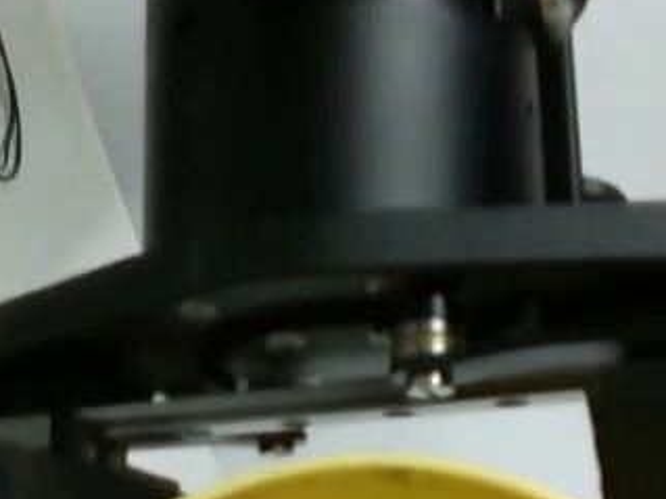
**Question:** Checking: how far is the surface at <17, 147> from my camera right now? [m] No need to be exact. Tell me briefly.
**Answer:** The distance from the camera to the surface at <17, 147> is 0.80 meters.

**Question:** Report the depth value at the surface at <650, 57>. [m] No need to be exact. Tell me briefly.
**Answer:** The surface at <650, 57> sits 0.87 meters from the camera.

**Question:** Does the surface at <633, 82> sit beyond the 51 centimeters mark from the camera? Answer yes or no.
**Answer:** yes

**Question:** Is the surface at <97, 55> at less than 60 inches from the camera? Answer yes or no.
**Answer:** yes

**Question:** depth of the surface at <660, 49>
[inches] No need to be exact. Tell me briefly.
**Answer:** Measured from the camera, the surface at <660, 49> is 34 inches away.

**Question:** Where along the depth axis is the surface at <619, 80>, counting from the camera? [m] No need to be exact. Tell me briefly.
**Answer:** The distance between the lens and the surface at <619, 80> is 0.87 meters.

